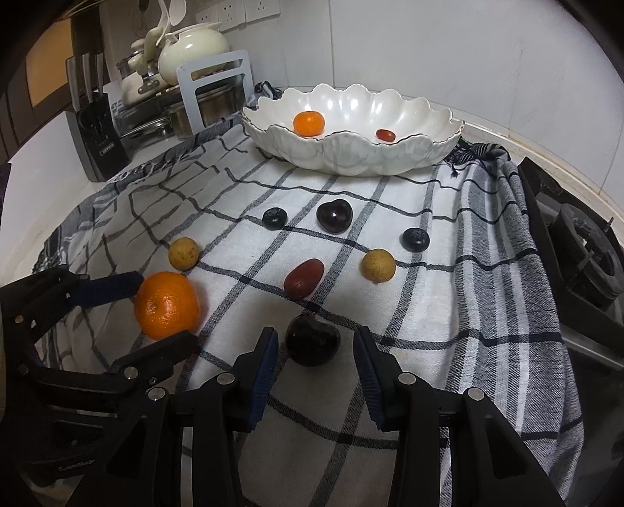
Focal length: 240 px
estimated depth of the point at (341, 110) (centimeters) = 34.4
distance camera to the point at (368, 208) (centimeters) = 21.2
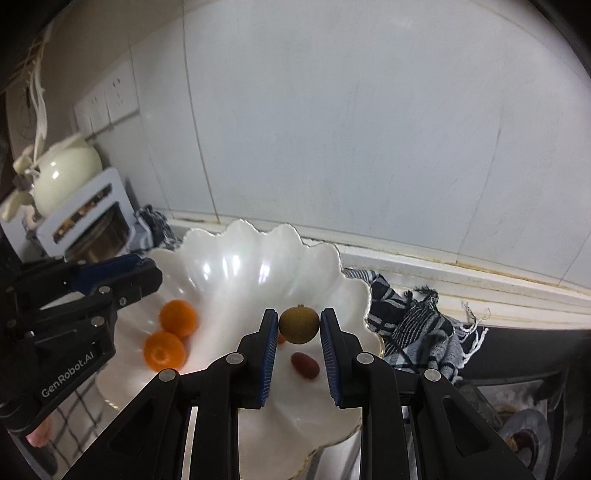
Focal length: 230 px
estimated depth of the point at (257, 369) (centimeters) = 7.4
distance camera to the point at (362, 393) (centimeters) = 6.5
